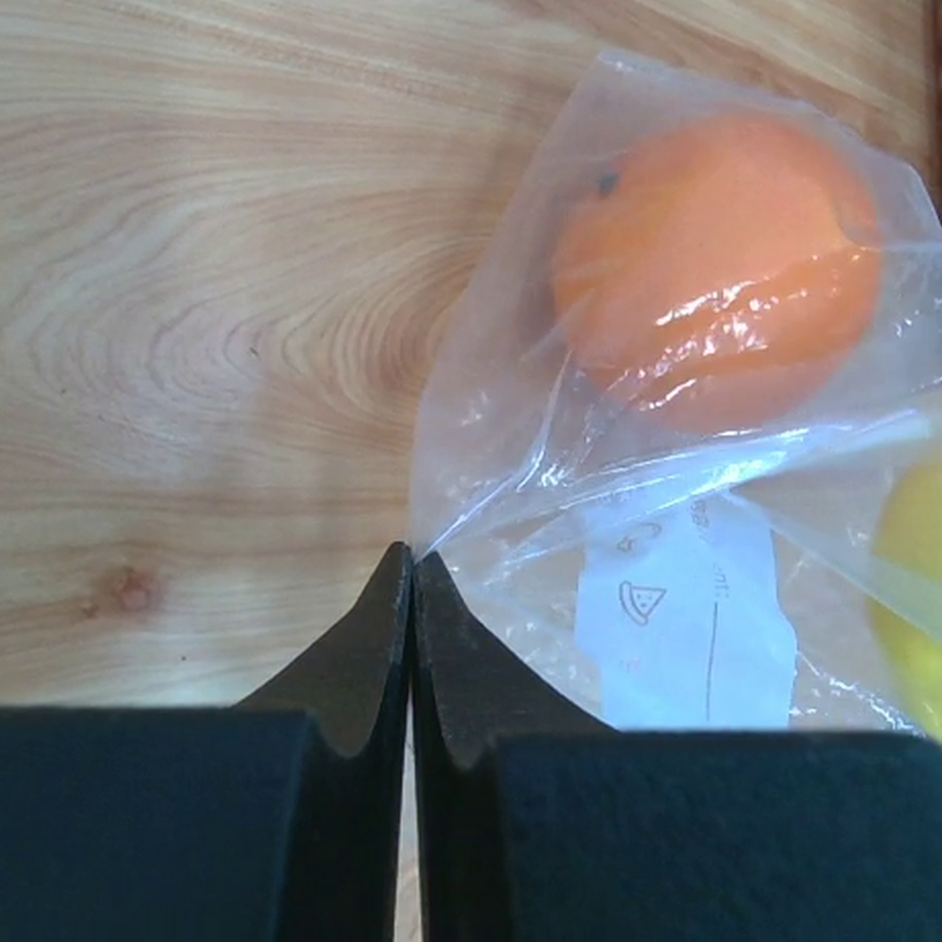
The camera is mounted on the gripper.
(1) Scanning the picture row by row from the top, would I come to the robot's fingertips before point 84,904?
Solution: Yes.
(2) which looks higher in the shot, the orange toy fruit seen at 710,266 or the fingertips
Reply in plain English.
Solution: The orange toy fruit seen at 710,266 is higher in the shot.
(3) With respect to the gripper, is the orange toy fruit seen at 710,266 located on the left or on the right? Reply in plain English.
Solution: Right, that's it.
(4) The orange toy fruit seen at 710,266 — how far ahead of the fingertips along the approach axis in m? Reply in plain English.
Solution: 0.079 metres ahead.
